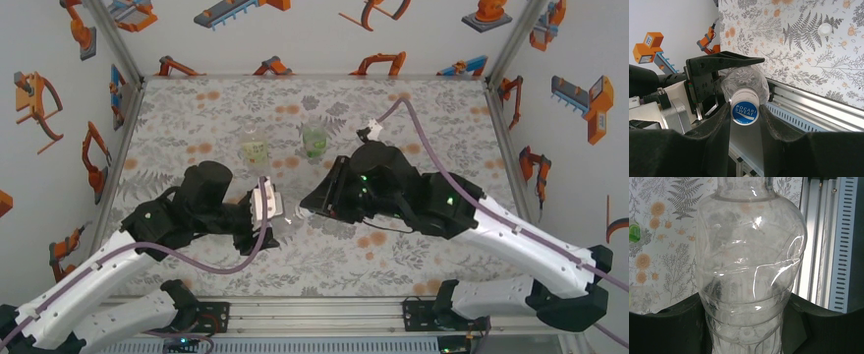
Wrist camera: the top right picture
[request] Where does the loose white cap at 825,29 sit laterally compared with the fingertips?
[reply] right: 0.191 meters
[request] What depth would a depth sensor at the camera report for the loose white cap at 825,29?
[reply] 0.346 meters
